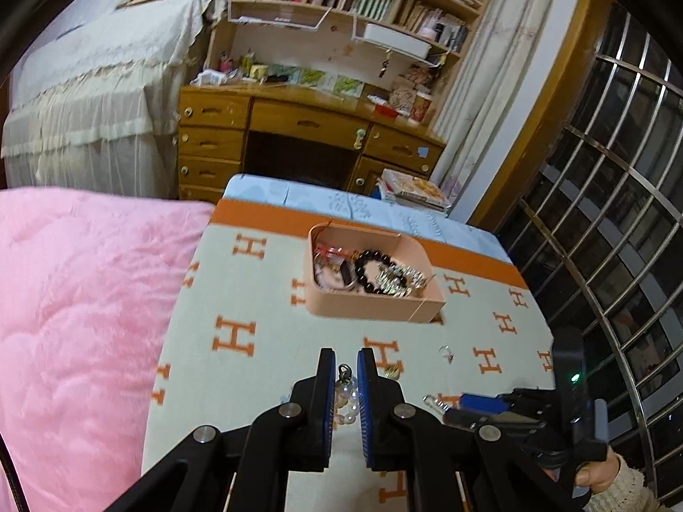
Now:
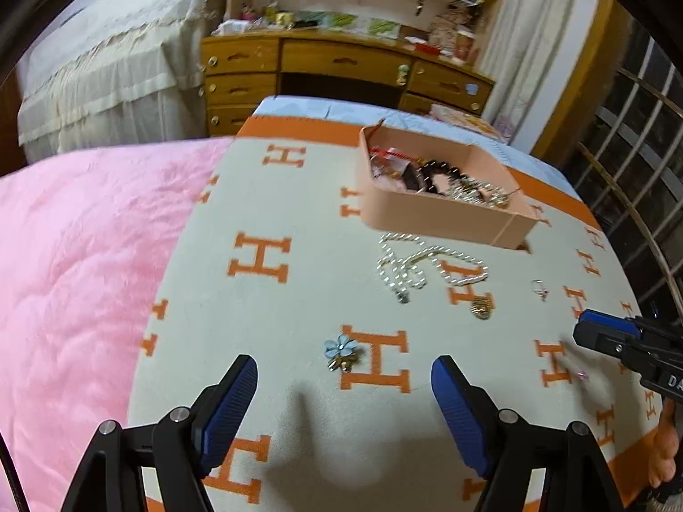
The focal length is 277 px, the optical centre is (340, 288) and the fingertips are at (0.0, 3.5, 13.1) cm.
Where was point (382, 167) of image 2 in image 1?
[324, 261]
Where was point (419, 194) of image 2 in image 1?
[348, 291]
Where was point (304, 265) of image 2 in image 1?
[265, 344]
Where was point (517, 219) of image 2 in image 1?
[426, 303]
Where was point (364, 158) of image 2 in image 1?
[310, 261]
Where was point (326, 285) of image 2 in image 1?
[280, 358]
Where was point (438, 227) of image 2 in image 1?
[363, 313]
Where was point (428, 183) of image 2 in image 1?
[359, 273]
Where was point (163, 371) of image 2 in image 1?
[169, 416]
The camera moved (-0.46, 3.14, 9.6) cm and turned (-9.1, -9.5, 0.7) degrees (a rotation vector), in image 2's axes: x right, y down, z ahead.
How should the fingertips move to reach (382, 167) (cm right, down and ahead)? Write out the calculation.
Match in image 1: (324, 261)
Lens distortion: too large to triangulate
Estimated depth ≈ 25.8 cm
Right of the camera ≈ 4.2 cm
Down from the camera ≈ -12.2 cm
From the fingertips = (right, down, depth) − fingertips = (4.2, -12.2, 25.8) − (0.0, 3.5, 13.1) = (4.2, -15.7, 12.7) cm
If I closed now, would that point be between the fingertips? no
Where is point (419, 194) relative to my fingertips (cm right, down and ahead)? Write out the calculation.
Match in image 1: (348, 291)
Lens distortion: too large to triangulate
Estimated depth ≈ 20.4 cm
Right of the camera ≈ 6.3 cm
Down from the camera ≈ -7.4 cm
From the fingertips = (right, down, depth) − fingertips = (6.3, -7.4, 20.4) − (0.0, 3.5, 13.1) = (6.3, -10.9, 7.3) cm
If I closed now, would that point be between the fingertips? no
